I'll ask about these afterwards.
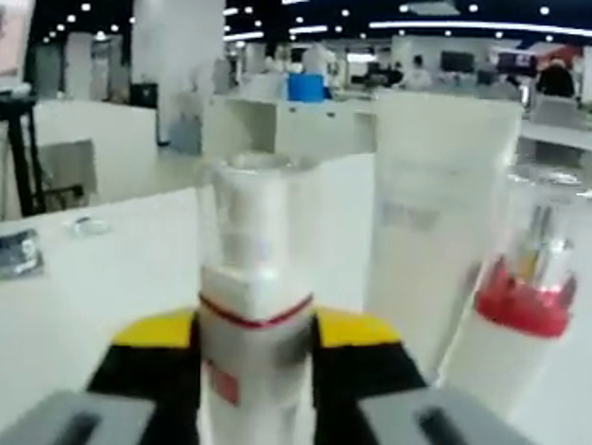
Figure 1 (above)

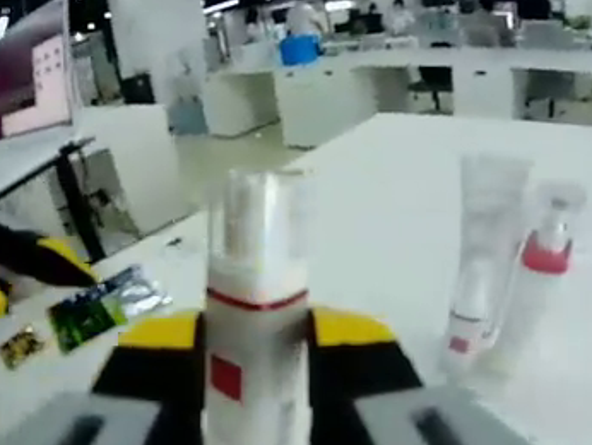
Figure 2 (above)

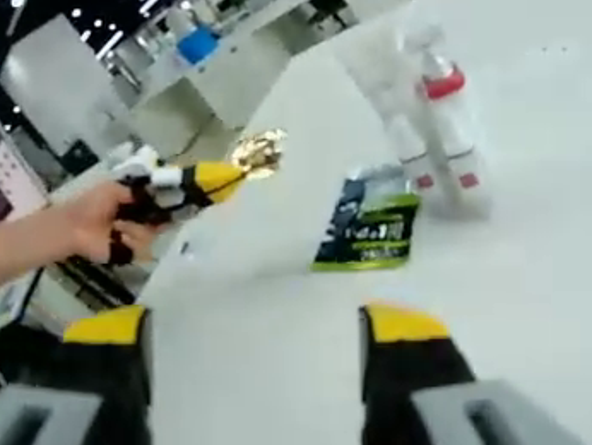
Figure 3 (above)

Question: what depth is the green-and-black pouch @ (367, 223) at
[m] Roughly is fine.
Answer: 0.40 m.

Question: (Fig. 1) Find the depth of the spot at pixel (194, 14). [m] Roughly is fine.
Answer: 3.96 m.

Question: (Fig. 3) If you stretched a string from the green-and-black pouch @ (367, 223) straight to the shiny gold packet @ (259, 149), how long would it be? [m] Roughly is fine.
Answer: 0.15 m.

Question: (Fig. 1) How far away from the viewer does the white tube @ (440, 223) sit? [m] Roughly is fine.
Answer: 0.12 m.

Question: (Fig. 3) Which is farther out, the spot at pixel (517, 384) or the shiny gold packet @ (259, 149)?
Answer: The shiny gold packet @ (259, 149).

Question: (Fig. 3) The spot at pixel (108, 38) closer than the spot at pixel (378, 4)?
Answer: No.

